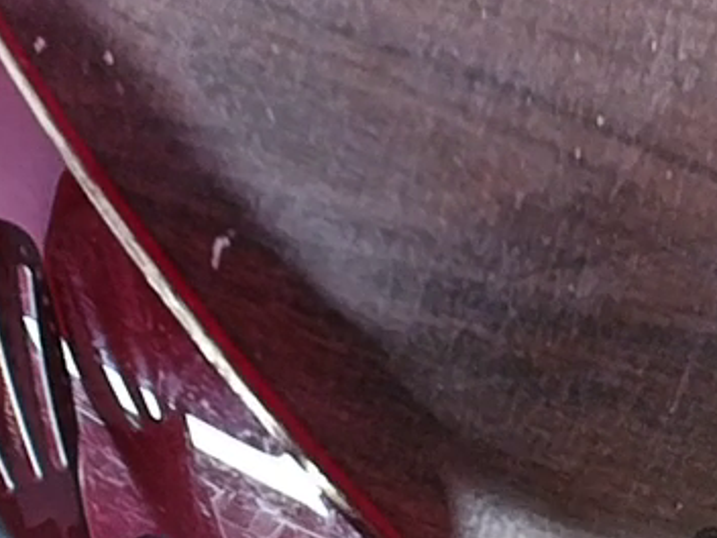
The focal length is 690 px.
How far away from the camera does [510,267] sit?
119 mm

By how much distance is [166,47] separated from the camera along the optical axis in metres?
0.13

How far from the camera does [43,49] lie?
0.467ft

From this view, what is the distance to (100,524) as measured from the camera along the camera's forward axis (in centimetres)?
15.1

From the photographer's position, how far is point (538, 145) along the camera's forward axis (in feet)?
0.38

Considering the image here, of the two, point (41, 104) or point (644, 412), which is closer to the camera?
point (644, 412)

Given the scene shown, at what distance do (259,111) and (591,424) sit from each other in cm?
8.5

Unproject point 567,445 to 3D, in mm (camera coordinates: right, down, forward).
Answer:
(38, 33, 120)

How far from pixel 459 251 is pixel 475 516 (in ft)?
0.17

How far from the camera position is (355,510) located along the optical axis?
13.1cm

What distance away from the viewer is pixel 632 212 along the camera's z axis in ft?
0.37

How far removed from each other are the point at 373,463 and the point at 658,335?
0.06m

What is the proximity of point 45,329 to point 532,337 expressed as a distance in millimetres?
100

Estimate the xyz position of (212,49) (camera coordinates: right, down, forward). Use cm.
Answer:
(-2.9, -4.3, 13.0)

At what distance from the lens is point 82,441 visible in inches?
5.88

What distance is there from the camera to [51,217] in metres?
0.14

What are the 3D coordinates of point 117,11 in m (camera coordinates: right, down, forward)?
(-0.053, -0.054, 0.136)

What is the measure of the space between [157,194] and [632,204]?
92mm
